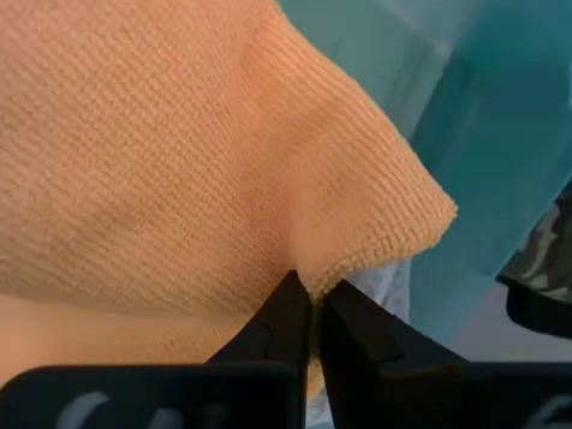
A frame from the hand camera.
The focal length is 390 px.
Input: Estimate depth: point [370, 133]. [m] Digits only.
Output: 0.096
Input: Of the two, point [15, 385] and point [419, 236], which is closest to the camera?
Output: point [15, 385]
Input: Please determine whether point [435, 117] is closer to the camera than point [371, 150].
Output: No
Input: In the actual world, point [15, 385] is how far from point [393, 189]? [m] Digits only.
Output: 0.082
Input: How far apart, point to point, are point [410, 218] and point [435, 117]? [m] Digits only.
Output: 0.126
